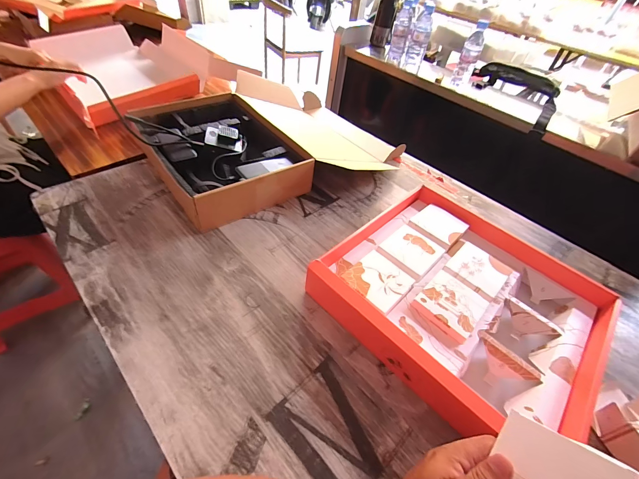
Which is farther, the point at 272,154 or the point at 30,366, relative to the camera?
the point at 30,366

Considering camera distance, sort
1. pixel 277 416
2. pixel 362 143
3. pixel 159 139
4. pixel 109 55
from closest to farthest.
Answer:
pixel 277 416 → pixel 159 139 → pixel 362 143 → pixel 109 55

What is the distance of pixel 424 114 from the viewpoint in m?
1.808

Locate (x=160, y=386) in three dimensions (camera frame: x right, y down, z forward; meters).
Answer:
(-0.199, 0.185, 0.373)

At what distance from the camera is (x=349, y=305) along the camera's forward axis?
415 millimetres

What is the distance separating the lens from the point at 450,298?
1.475 feet

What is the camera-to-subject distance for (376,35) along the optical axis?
124.5 centimetres

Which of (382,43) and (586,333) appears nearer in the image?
(586,333)

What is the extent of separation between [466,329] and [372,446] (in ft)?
0.647

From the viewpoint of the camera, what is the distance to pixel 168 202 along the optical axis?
0.612 meters

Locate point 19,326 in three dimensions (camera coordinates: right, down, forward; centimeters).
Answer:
(-110.6, 32.2, 110.1)

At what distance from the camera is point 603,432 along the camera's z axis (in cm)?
38.4

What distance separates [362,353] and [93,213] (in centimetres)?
54.6

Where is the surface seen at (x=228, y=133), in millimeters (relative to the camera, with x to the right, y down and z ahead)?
(-202, -237, 667)

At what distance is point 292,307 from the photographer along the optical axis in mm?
470

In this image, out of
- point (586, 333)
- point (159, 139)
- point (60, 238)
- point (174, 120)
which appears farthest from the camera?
point (174, 120)

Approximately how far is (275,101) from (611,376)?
0.967 m

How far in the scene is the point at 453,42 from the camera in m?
1.278

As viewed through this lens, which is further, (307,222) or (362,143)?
(362,143)

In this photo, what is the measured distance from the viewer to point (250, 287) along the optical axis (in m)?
0.487

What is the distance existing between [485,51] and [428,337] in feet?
4.248

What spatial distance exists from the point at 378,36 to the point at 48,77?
1138 millimetres

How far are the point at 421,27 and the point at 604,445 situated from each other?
122.8cm
